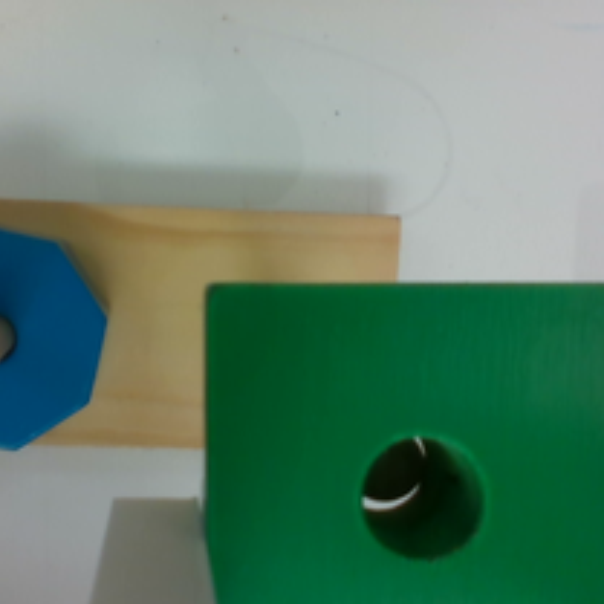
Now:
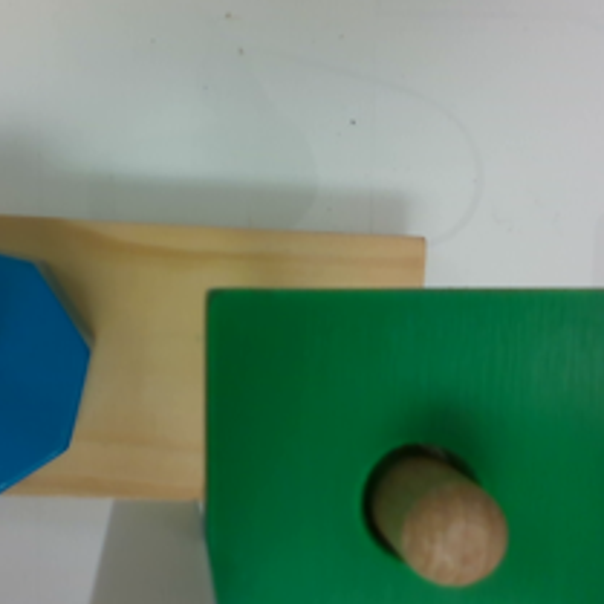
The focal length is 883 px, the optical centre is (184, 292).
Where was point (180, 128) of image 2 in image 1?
[183, 120]
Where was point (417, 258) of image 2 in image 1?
[393, 235]
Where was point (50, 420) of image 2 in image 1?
[73, 378]
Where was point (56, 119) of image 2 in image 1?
[72, 114]
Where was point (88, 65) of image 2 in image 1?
[100, 64]
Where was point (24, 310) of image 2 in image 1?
[50, 284]
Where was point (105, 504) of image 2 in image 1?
[119, 454]
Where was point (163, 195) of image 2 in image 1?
[168, 180]
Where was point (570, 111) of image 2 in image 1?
[531, 101]
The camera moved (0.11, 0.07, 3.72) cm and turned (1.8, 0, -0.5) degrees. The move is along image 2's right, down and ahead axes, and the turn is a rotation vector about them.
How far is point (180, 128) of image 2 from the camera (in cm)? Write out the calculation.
Same point in image 1: (183, 120)
Lens distortion: small
With the camera's turn undone = (183, 120) rotated by (-1.8, 0, 0.5) degrees = (184, 149)
Shift in y = 149 - 128 = 21 px
Pixels from centre = 149 - 292 = -143 px
Depth = (focal length * move down - pixels from centre * move ahead) / shift = (883 * 0.07 - (-143) * 3.72) / 21 = (61.81 - (-531.96)) / 21 = 593.77 / 21 = 28.3 cm
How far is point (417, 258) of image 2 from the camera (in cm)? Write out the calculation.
Same point in image 1: (393, 235)
Lens distortion: small
With the camera's turn undone = (393, 235) rotated by (-1.8, 0, 0.5) degrees = (393, 265)
Shift in x = 393 - 417 = -24 px
Pixels from centre = 393 - 184 = 209 px
Depth = (focal length * move right - pixels from centre * move ahead) / shift = (883 * 0.11 - 209 * 3.72) / (-24) = (97.13 - 777.48) / (-24) = -680.35 / (-24) = 28.3 cm
